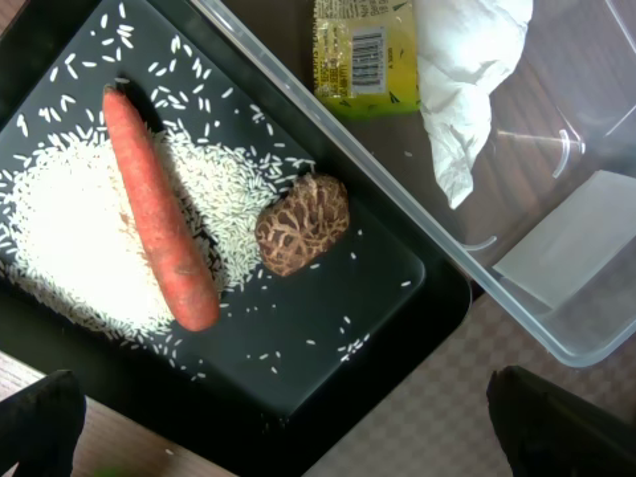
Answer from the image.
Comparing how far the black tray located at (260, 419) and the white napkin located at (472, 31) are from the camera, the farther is the black tray.
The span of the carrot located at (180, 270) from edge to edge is 2.3 cm.
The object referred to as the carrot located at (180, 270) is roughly 13.2 cm long.
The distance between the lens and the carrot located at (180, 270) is 22.9 cm.
